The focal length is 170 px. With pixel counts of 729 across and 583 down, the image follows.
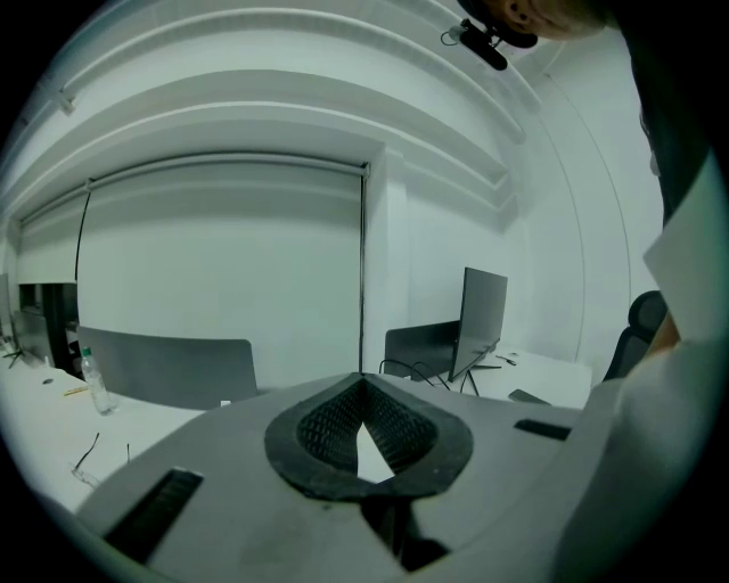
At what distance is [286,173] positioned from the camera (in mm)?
676

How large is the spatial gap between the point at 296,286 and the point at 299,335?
8.64 inches

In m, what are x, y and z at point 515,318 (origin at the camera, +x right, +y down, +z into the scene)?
(1.077, 0.204, 0.975)

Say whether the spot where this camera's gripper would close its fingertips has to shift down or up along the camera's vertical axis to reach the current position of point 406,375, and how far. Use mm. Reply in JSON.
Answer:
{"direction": "down", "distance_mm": 280}

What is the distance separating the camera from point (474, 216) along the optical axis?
89.3 cm

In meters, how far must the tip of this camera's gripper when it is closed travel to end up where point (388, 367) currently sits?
0.531

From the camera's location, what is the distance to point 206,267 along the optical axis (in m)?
0.571

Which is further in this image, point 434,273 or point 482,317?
point 434,273

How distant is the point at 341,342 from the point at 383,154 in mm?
900

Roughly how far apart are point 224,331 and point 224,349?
0.992 feet

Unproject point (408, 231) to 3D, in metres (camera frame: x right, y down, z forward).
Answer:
(0.183, -0.237, 0.667)

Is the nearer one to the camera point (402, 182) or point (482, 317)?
point (482, 317)

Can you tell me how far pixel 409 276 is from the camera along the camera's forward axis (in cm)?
70.9

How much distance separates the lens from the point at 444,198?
793 mm

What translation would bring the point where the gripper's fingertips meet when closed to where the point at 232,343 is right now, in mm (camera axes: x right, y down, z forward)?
(-369, 96, 287)

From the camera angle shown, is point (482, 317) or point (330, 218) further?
point (330, 218)

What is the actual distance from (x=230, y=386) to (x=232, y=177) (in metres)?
0.849

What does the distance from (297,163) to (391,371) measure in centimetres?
99.6

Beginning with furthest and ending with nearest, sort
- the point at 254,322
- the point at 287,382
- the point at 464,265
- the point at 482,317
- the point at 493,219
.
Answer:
1. the point at 493,219
2. the point at 464,265
3. the point at 287,382
4. the point at 254,322
5. the point at 482,317

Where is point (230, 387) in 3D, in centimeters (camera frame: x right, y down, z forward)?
(-39.1, 29.0, 38.9)

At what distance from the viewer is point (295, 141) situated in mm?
590

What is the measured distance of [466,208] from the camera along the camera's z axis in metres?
0.864

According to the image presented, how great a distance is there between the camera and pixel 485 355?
2.763ft

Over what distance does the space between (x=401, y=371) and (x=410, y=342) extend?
12.0 cm

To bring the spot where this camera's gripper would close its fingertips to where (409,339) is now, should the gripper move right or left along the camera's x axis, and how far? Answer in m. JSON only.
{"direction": "right", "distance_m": 0.162}

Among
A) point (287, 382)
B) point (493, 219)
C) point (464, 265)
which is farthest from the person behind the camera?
point (493, 219)

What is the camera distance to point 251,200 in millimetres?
627
